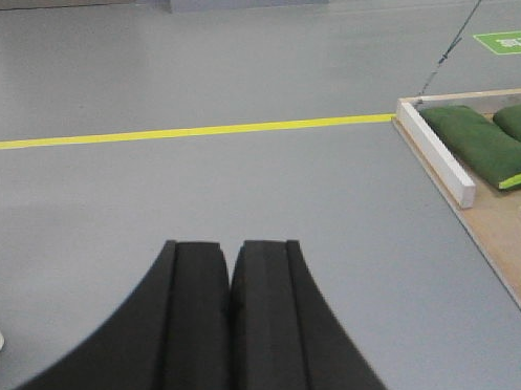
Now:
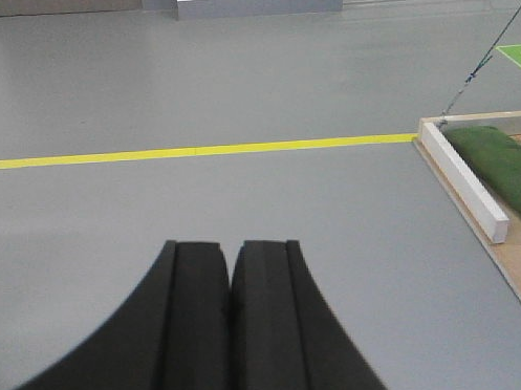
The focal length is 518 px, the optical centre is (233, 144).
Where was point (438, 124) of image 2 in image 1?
[415, 103]
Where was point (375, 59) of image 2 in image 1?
[359, 47]
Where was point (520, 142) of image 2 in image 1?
[490, 119]
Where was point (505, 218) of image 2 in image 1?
[473, 185]
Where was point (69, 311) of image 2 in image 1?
[74, 271]
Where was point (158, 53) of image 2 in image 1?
[152, 44]
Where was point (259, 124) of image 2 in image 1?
[248, 107]
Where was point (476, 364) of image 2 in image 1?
[442, 309]
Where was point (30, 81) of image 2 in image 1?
[30, 70]
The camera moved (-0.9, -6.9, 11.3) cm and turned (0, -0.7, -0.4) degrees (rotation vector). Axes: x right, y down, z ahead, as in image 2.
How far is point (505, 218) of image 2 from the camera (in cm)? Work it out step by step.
In image 1: (473, 185)
Lens distortion: small
Without the rotation = (473, 185) rotated by (0, 0.7, 0.4) degrees = (480, 187)
Shift in y = 187 - 218 = -31 px
Pixels from centre = 187 - 144 = 43 px
Depth = (focal length * move down - pixels from centre * move ahead) / shift = (518 * (-6.9) - 43 * 11.3) / (-31) = (-3574.2 - 485.9) / (-31) = -4060.1 / (-31) = 131.0 cm
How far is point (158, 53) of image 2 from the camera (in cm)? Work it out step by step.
In image 1: (152, 44)
Lens distortion: small
Without the rotation = (152, 44) rotated by (0, 0.7, 0.4) degrees = (159, 44)
Shift in y = 44 - 53 = -9 px, too small to triangulate
Depth ≈ 256.1 cm
